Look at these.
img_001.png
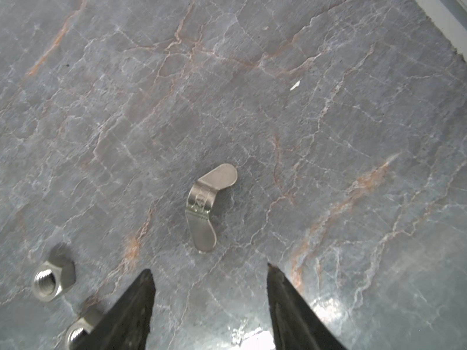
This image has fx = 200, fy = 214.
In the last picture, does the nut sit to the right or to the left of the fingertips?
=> left
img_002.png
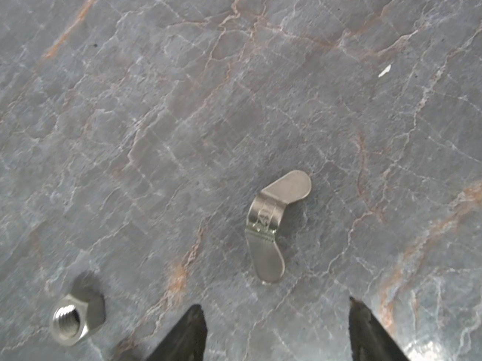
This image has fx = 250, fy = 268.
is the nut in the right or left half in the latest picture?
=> left
